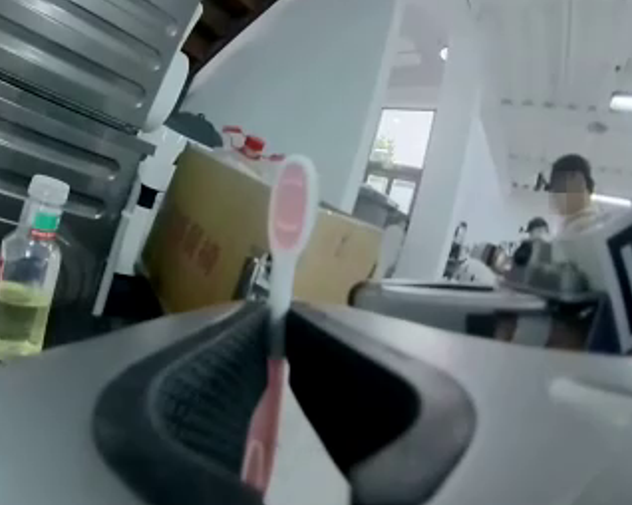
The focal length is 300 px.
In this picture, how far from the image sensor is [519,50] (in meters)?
1.99

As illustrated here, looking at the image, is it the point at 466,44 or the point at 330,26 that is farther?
the point at 466,44

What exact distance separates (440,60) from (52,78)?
299.3 centimetres

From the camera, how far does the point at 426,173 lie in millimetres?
1881

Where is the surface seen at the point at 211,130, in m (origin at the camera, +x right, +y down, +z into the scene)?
(-0.502, -0.574, 1.298)

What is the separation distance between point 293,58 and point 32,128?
1.43m

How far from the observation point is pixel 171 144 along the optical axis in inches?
46.13

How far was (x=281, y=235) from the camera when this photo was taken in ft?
0.36

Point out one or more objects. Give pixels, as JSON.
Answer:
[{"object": "pink toothbrush", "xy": [271, 378]}]

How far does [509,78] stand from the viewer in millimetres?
2446

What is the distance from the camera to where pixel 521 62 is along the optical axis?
7.014 feet

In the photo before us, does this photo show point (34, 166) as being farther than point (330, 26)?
No

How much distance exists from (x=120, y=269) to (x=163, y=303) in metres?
0.55

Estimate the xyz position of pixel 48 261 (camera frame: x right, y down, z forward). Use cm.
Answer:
(-27.5, 2.9, 25.1)

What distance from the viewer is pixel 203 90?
6.378 feet

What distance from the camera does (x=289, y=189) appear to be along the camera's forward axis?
0.11 meters

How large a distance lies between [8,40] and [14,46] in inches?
0.67

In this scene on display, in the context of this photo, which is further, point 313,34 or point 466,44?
point 466,44
